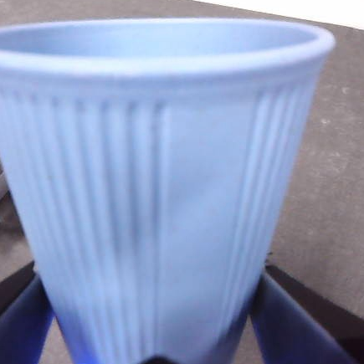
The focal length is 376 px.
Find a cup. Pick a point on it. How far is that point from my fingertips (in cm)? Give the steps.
Where the fingertips would meet: pixel (151, 260), depth ≈ 13.4 cm
Cup: pixel (155, 180), depth ≈ 6.4 cm
Forward = object depth - fingertip depth = 6.4 - 13.4 = -7.0 cm
Right of the fingertips ≈ 0.1 cm
Down from the fingertips ≈ -2.7 cm
Distance = sqrt(forward^2 + right^2 + down^2) = sqrt((-7.0)^2 + 0.1^2 + (-2.7)^2) = 7.5 cm
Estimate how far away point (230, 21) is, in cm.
10.1
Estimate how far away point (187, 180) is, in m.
0.065
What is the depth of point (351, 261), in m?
0.376
